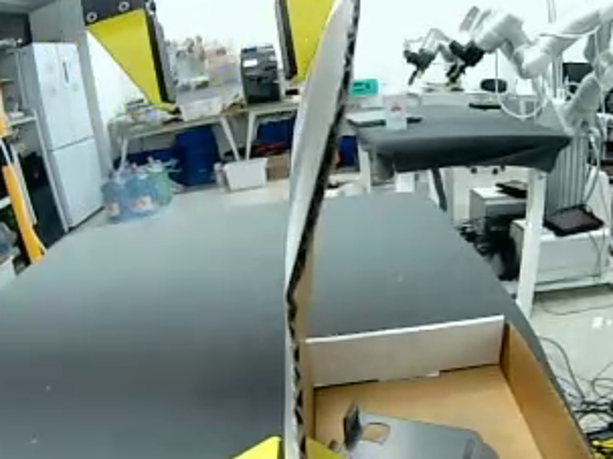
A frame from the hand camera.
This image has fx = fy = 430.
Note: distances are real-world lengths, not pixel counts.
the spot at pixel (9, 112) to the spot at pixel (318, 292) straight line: 3938 millimetres
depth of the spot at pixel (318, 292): 412 millimetres
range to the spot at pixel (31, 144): 3405 millimetres
